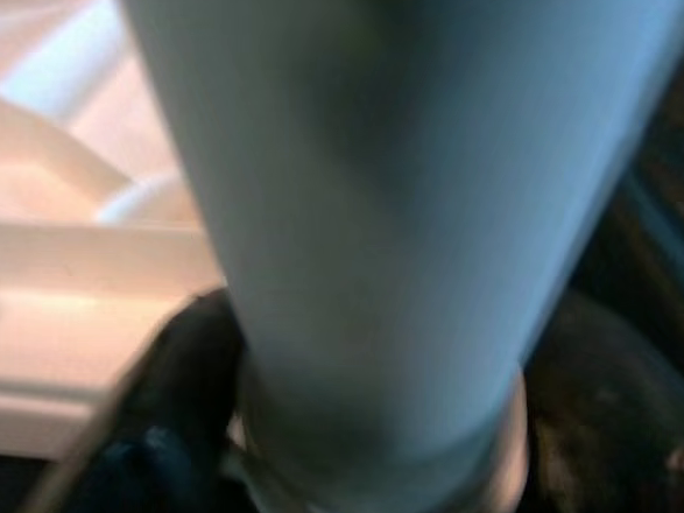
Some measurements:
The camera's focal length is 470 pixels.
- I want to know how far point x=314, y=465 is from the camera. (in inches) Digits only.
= 2.5
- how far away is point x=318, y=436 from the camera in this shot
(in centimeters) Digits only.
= 6.1
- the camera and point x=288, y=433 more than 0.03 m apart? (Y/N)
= Y.
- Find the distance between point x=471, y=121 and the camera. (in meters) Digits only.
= 0.050
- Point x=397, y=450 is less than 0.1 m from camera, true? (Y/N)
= Y.
